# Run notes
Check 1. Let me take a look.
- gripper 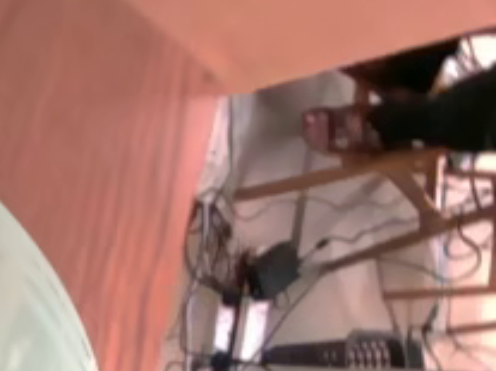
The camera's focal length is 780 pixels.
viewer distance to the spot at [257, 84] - 0.6 m
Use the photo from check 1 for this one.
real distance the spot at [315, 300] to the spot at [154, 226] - 1.8 m
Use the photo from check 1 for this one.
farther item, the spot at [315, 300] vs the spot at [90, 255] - The spot at [315, 300]
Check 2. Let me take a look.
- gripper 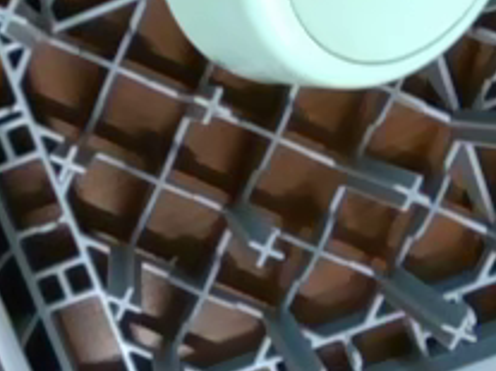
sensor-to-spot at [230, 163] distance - 0.4 m
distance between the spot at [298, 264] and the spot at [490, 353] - 0.1 m
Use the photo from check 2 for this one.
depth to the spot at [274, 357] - 0.4 m
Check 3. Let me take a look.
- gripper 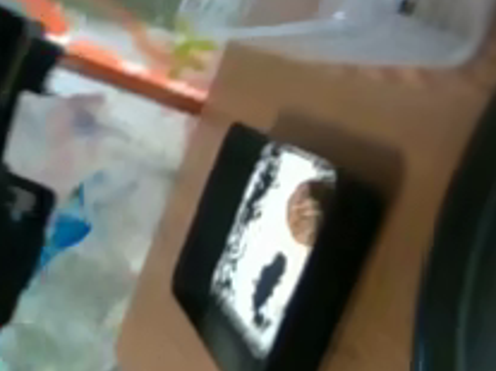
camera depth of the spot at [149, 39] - 1.0 m
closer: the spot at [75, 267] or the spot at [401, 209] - The spot at [401, 209]
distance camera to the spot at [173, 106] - 1.1 m
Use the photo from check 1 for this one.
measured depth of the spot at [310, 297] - 2.2 m
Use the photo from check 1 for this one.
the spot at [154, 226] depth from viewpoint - 0.5 m
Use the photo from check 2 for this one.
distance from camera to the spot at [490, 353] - 0.4 m
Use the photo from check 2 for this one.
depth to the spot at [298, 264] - 0.4 m
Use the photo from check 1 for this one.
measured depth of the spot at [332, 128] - 1.8 m
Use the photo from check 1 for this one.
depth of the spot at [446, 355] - 2.9 m
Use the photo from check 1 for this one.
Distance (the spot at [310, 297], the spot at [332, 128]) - 0.6 m
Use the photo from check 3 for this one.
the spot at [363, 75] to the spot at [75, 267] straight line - 0.6 m
